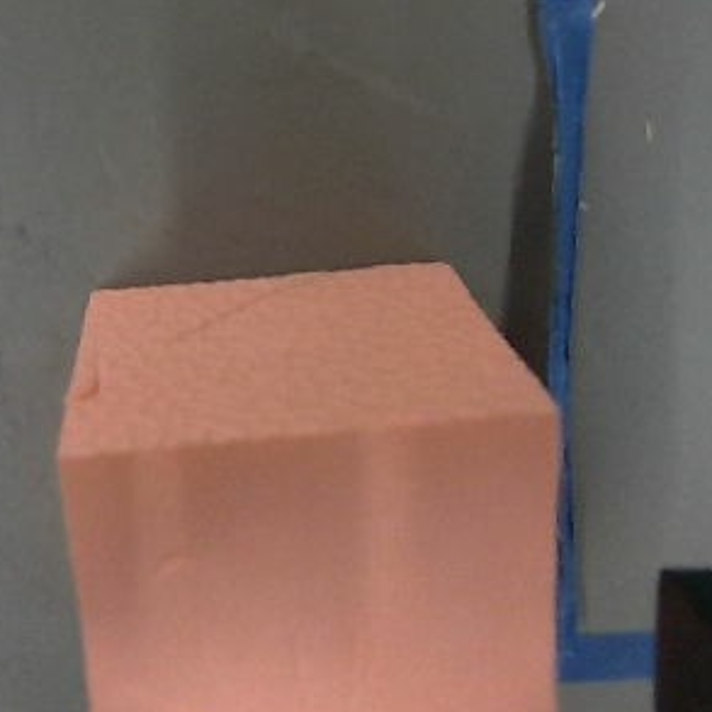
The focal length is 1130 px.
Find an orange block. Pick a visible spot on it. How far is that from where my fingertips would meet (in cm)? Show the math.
Where the fingertips would meet: pixel (305, 602), depth ≈ 16.0 cm
Orange block: pixel (309, 460), depth ≈ 12.8 cm
Ahead = object depth − fingertip depth = 12.8 − 16.0 = -3.2 cm
Right of the fingertips ≈ -0.2 cm
Down from the fingertips ≈ -2.8 cm
Straight-line distance = √(ahead² + right² + down²) = √((-3.2)² + (-0.2)² + (-2.8)²) = 4.3 cm
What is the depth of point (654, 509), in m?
0.20
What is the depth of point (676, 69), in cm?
17.9
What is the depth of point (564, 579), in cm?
20.0
